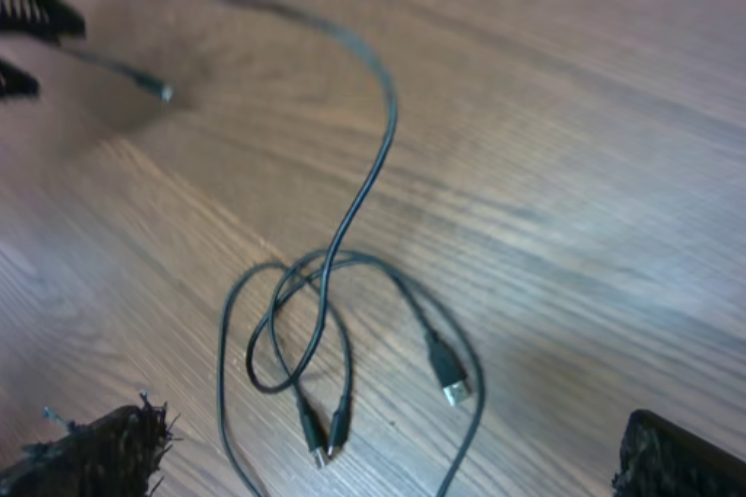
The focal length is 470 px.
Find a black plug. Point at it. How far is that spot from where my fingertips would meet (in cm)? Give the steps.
Where the fingertips would meet: at (393, 432), depth ≈ 9.5 cm
Black plug: at (445, 362), depth ≈ 30.7 cm
Forward = object depth - fingertip depth = 30.7 - 9.5 = 21.2 cm
Right of the fingertips ≈ 3.3 cm
Down from the fingertips ≈ 3.2 cm
Distance = √(forward² + right² + down²) = √(21.2² + 3.3² + 3.2²) = 21.7 cm
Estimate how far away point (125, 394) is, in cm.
41.2
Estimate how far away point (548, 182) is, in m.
0.299
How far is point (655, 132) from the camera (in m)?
0.279
